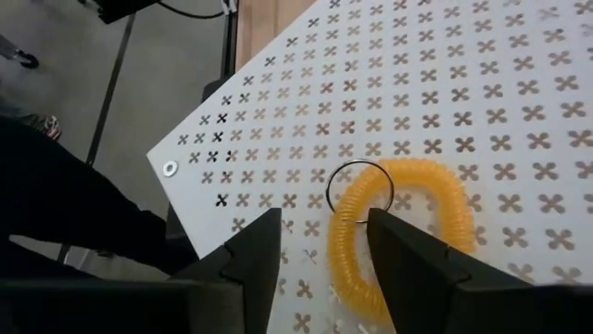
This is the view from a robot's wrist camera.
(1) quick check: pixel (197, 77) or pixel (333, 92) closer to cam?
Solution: Pixel (333, 92)
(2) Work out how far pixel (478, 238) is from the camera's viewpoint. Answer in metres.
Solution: 0.10 m
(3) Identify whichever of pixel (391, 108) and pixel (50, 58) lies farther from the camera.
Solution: Pixel (50, 58)
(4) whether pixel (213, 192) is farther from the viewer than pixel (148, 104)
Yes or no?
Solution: No
